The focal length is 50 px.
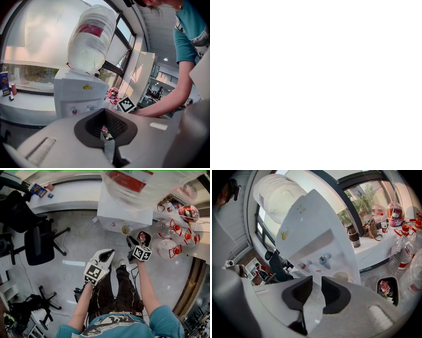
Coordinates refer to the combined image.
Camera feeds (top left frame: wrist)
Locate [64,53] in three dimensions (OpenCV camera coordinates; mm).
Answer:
(-541, -417, 523)

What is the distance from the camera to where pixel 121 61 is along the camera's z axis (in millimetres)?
1487

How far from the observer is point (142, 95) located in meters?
1.18

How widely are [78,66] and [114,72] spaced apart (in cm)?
109.8

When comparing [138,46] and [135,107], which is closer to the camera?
[135,107]

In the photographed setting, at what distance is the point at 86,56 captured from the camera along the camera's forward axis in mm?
215

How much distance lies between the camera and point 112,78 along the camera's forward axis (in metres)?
1.60

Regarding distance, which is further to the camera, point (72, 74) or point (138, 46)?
point (138, 46)

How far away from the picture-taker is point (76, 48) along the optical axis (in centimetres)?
19.7

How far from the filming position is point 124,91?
1451 mm

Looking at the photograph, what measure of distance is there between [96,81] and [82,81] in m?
0.09

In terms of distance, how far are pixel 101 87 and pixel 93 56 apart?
0.570 ft

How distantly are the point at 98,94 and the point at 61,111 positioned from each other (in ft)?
0.74

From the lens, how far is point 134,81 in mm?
1275

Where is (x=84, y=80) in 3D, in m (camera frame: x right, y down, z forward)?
(-0.089, -0.015, 0.217)

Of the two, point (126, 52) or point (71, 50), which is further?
point (126, 52)

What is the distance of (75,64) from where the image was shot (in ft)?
0.76

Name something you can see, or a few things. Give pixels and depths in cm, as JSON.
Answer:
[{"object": "dispenser", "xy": [80, 94], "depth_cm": 22.8}]
